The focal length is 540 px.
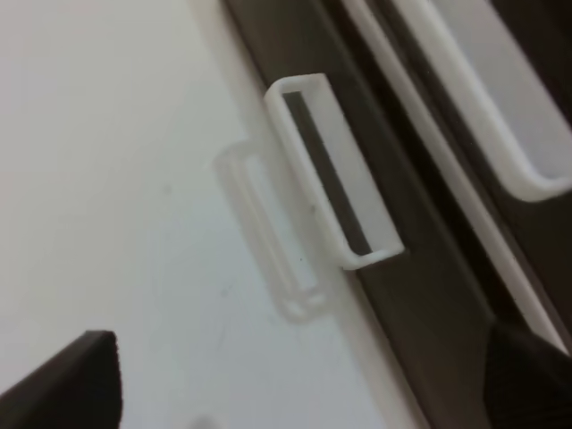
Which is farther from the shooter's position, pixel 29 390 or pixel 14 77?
pixel 14 77

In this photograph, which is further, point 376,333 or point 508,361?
point 376,333

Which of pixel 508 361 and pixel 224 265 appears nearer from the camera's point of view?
pixel 508 361

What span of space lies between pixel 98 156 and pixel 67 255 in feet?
0.180

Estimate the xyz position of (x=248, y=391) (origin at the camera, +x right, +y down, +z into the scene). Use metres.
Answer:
(-0.019, 0.088, 0.273)

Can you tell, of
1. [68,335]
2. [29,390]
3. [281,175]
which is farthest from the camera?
[281,175]

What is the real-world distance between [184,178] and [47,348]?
0.107 metres

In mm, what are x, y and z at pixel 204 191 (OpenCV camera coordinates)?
(-46, -13, 298)

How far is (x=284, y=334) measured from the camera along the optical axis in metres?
0.288

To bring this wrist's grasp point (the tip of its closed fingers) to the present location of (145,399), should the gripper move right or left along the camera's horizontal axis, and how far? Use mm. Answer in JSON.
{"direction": "left", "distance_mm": 68}

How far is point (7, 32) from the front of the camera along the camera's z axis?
0.298 meters

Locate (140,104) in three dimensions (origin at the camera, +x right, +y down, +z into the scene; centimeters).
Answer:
(-8.2, -6.2, 30.4)

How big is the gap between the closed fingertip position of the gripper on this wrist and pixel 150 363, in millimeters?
159

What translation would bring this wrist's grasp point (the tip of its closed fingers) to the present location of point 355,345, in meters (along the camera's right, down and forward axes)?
(0.035, 0.043, 0.185)

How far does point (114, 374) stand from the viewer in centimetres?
11.6

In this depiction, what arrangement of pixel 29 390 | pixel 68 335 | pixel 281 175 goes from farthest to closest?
pixel 281 175 > pixel 68 335 > pixel 29 390

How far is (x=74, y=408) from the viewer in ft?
0.319

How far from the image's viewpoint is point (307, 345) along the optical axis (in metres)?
0.293

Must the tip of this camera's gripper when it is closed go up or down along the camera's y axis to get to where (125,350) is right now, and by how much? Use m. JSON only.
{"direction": "down", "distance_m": 0.034}

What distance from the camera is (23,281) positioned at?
249 mm

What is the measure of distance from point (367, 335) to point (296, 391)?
54mm

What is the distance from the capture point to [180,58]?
32.6 cm

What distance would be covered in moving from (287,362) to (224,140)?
12.9cm

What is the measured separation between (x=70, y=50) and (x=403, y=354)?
9.75 inches

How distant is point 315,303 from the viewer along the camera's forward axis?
301mm

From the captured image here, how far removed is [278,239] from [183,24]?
148 millimetres

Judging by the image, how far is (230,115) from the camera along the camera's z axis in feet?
1.057
